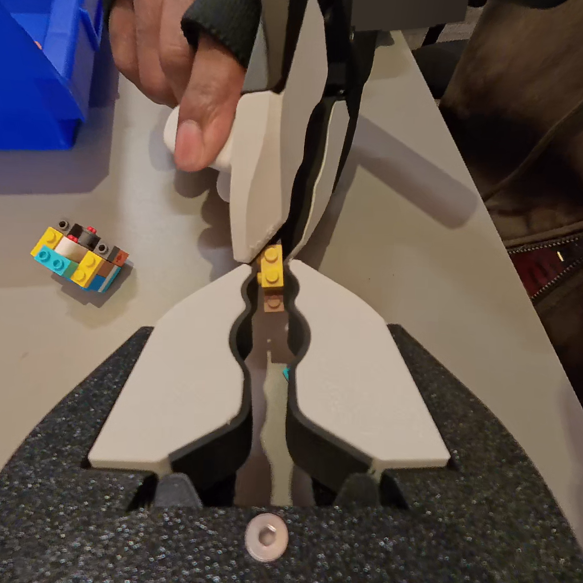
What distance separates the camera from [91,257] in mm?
163

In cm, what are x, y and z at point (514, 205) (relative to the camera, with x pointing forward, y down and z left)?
(27.2, -6.3, -16.1)

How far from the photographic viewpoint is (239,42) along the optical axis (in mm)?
117

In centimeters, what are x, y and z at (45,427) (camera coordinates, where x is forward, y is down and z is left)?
(6.6, 2.6, 4.8)

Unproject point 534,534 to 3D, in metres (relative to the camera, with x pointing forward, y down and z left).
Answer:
(0.056, 0.036, -0.036)

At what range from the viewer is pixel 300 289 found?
111 mm

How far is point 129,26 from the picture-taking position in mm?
155

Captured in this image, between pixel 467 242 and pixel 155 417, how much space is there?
0.214m

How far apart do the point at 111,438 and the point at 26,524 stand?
1.7cm

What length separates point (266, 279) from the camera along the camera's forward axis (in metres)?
0.131

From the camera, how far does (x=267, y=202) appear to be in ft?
0.407

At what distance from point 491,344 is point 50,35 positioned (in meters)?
0.285

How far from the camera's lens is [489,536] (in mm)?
55

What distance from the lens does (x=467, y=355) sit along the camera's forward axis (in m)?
0.197

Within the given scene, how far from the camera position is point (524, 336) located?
20.6cm
